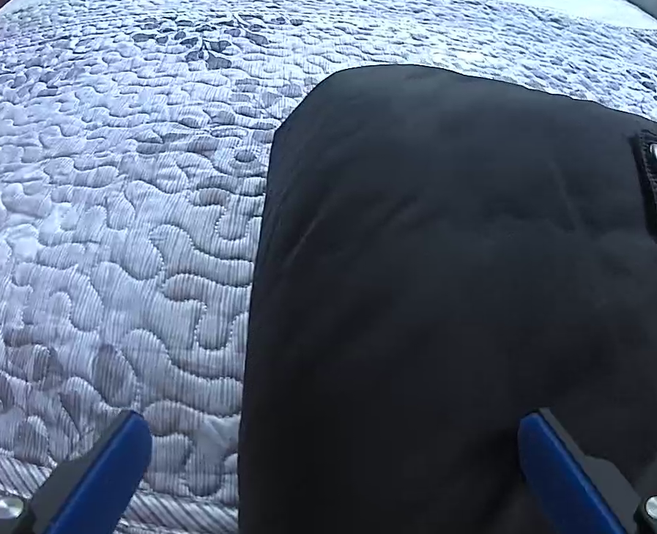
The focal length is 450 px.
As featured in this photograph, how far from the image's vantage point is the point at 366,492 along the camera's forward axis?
11.5 centimetres

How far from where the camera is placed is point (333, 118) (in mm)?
192

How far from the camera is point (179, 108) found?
0.325 metres

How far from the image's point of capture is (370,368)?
13.1 cm

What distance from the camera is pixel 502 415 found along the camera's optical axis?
4.68 inches

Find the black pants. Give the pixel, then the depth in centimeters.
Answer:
(448, 323), 13.3 centimeters

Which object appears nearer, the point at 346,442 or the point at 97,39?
the point at 346,442

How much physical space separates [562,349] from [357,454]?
7.1cm

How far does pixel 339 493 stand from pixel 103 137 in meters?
0.300

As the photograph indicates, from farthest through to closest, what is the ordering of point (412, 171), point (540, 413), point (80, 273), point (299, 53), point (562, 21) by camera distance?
point (562, 21)
point (299, 53)
point (80, 273)
point (412, 171)
point (540, 413)

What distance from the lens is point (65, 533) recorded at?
0.205 ft

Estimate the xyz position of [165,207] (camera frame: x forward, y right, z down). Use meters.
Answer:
(0.256, -0.097, -0.036)

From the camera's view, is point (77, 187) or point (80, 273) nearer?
point (80, 273)

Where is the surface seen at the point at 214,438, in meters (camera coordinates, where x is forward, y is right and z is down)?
(0.182, -0.050, 0.074)

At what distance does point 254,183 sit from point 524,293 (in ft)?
0.622

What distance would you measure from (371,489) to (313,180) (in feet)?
0.379

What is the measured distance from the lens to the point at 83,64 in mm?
382

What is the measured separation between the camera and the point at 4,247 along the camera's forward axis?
231 mm
